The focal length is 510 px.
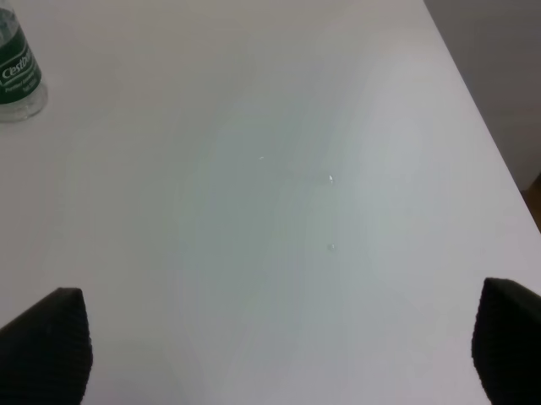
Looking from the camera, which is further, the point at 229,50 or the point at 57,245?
the point at 229,50

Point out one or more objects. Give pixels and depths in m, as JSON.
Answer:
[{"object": "white table", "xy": [254, 126], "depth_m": 0.425}, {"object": "green-labelled bottle", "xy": [17, 76], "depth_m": 0.370}]

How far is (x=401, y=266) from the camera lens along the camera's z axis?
14.16 inches

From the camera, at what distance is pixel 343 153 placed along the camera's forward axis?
16.52 inches

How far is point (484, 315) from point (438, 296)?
244mm

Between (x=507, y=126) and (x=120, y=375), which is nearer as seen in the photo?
(x=120, y=375)

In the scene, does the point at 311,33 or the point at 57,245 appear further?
the point at 311,33

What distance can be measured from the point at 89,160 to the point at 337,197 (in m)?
0.187

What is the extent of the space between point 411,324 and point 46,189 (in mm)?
264

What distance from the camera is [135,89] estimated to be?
0.436 m

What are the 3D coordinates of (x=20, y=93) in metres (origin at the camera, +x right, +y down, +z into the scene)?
(-0.184, -0.081, 0.380)

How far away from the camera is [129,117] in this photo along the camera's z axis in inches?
16.34

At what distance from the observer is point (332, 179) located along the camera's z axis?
401 mm

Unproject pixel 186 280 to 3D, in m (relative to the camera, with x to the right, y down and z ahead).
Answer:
(-0.055, 0.050, 0.332)

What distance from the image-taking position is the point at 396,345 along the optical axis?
0.323 m

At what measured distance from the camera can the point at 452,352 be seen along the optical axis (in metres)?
0.325

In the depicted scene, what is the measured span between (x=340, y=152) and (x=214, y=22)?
0.197 m

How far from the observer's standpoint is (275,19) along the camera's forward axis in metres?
0.522
